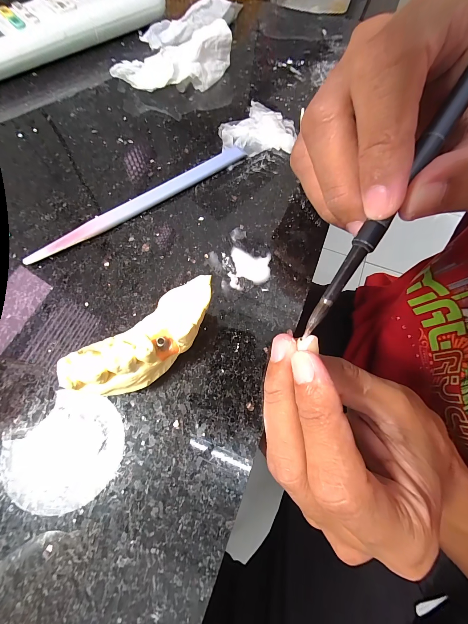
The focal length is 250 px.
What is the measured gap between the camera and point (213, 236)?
138 millimetres

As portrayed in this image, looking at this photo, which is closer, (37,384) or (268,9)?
(37,384)

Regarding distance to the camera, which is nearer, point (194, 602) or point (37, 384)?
point (194, 602)

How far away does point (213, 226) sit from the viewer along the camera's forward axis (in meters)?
0.141

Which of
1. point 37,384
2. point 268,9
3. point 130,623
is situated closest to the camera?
point 130,623

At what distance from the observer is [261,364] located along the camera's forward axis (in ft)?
0.370

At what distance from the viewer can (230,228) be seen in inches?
5.53

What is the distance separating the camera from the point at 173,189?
0.147 meters

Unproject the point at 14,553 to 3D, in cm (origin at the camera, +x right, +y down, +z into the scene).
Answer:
(-7.6, 8.4, 8.6)

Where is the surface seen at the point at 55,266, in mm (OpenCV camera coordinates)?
(-93, -24, 129)

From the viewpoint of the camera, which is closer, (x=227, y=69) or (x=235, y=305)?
(x=235, y=305)

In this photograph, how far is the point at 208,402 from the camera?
106mm

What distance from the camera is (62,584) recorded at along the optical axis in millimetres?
84

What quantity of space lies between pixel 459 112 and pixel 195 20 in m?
0.255

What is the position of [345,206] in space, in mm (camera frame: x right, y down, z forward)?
(44, -41, 98)

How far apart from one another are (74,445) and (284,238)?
138 millimetres

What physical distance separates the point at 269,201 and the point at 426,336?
0.812ft

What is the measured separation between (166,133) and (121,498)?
205 mm

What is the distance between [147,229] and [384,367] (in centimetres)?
34.0

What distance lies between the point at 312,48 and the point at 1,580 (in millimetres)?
367

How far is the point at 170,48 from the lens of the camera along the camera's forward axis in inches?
7.63

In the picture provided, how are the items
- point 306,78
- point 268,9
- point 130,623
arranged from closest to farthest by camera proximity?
point 130,623, point 306,78, point 268,9

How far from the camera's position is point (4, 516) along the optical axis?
91 mm
